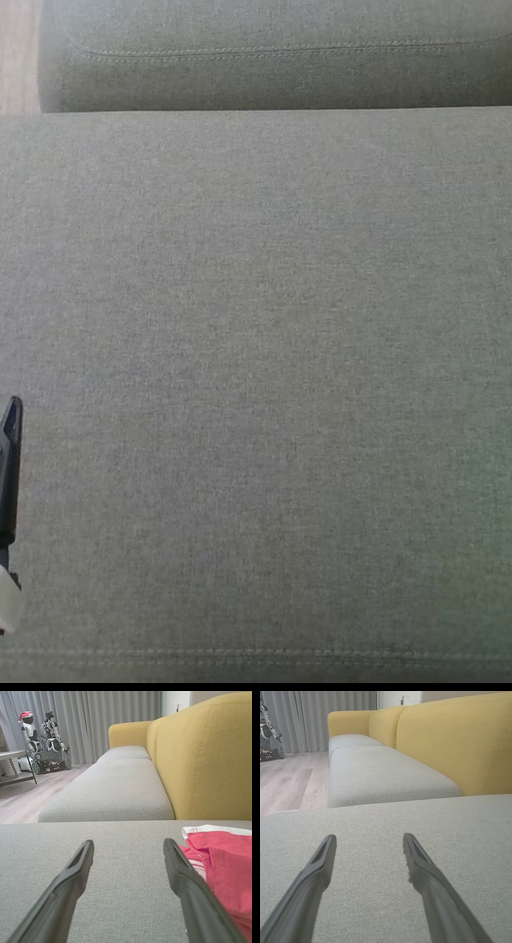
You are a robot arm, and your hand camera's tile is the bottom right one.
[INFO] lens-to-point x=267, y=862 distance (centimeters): 28
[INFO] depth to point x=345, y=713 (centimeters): 255
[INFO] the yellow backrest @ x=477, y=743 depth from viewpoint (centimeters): 72
